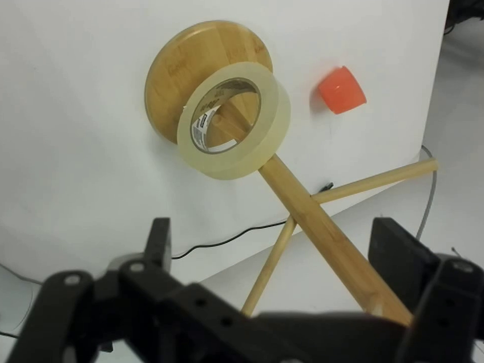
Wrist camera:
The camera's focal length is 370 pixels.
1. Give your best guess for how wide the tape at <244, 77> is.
10.9 cm
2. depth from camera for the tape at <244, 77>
34.5 cm
